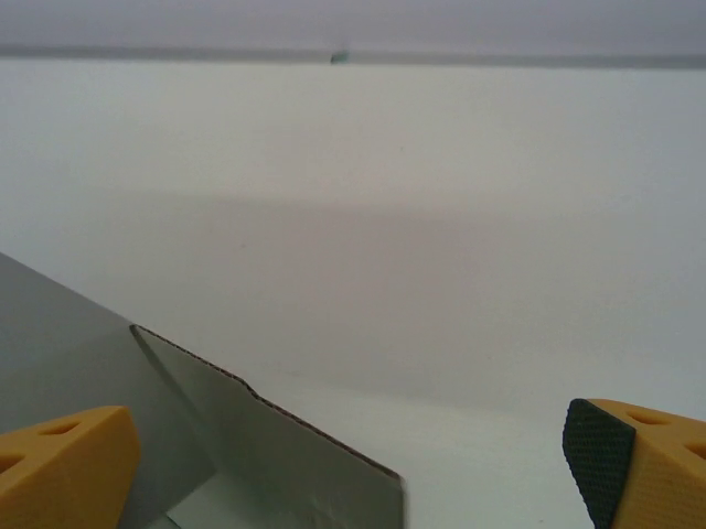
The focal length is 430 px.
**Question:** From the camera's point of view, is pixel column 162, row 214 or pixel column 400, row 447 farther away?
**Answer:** pixel column 162, row 214

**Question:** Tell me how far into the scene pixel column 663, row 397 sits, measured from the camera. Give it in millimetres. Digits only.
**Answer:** 287

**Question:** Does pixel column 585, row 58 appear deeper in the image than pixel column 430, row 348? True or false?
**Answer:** true

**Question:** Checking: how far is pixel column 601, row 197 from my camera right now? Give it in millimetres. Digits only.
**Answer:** 362

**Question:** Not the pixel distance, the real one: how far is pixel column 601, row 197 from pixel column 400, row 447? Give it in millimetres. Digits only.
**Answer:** 264

